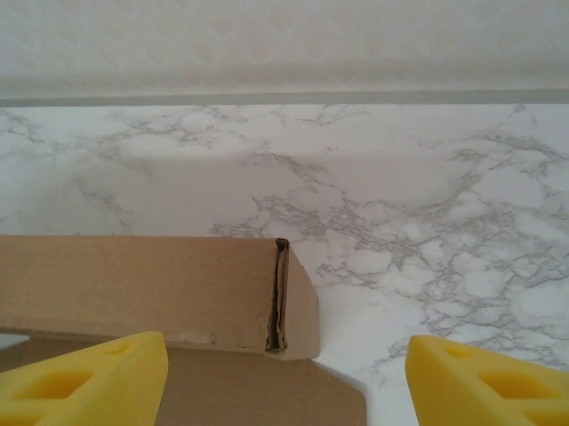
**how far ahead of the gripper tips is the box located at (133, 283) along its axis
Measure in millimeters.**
66 millimeters

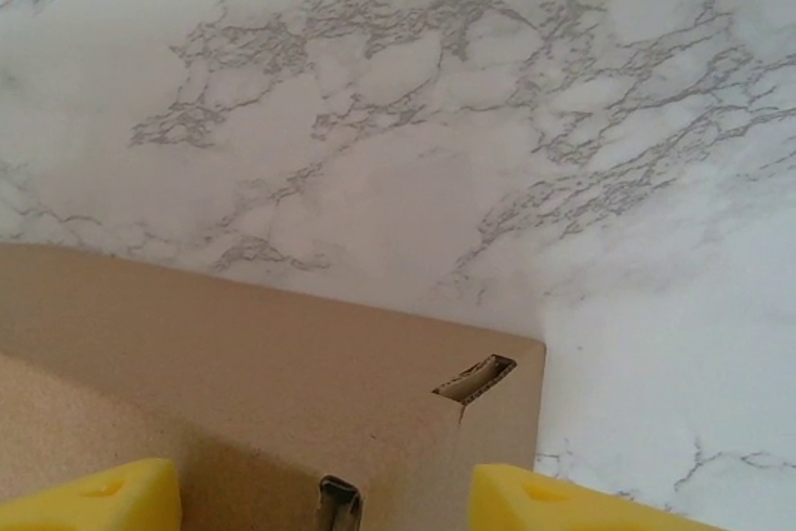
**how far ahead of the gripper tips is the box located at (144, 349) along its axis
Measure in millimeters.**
46 millimeters

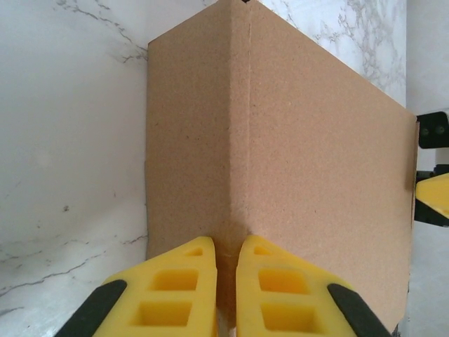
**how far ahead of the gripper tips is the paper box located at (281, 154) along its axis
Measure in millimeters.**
26 millimeters

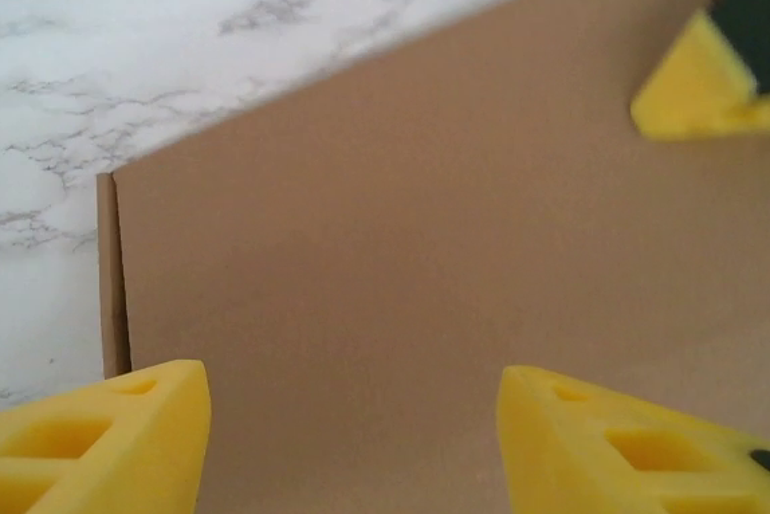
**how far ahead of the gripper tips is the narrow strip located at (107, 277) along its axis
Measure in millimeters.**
128 millimeters

